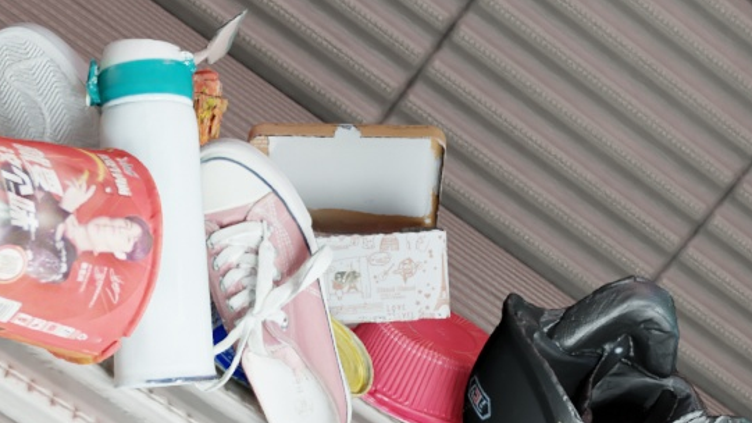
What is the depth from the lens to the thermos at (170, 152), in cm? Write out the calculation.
Opposite edges: (140, 39), (164, 385)
True span parallel to the image plane ≈ 22.5 cm
Apparent span = √((164 − 140)² + (385 − 39)²) = 347 px
Focal length ≈ 1280 px
Depth = focal length × true span / apparent span = 1280 × 22.5 / 347 = 83.0 cm
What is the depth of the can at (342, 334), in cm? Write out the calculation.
Opposite edges: (212, 342), (370, 357)
True span parallel to the image plane ≈ 12.5 cm
Apparent span = √((370 − 212)² + (357 − 342)²) = 159 px
Depth = focal length × true span / apparent span = 1280 × 12.5 / 159 = 100.6 cm
